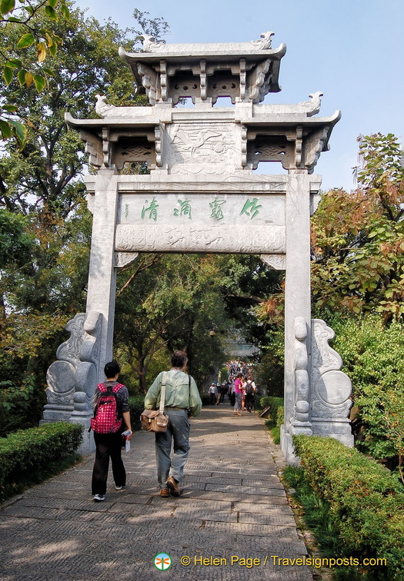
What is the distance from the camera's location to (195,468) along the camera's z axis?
21.6 feet

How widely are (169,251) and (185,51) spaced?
3340 millimetres

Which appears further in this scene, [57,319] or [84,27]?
[84,27]

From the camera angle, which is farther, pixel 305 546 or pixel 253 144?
pixel 253 144

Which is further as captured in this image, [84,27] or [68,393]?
[84,27]

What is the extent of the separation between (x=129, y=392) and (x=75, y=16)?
12792 millimetres

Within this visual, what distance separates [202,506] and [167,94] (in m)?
6.73

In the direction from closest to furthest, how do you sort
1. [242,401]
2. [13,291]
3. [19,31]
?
[13,291] < [19,31] < [242,401]

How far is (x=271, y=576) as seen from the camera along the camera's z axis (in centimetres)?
325

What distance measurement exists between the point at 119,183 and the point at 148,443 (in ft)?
14.9

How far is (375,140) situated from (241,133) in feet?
11.8

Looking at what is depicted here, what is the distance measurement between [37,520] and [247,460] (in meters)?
3.76

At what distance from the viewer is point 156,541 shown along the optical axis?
148 inches

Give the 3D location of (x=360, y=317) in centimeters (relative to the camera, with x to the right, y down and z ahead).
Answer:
(294, 51, 928)

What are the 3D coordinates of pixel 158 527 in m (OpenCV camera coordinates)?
(-0.35, 1.93, 4.08)

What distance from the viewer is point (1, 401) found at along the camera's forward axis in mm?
7285

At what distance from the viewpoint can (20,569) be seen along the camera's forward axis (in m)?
3.21

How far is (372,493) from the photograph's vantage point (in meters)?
3.46

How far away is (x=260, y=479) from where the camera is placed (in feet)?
20.0

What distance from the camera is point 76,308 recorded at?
11391 mm

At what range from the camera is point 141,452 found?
7.77m

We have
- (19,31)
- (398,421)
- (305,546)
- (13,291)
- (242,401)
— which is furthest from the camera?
(242,401)

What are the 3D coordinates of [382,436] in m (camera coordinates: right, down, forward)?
(2.94, 2.38, 8.19)
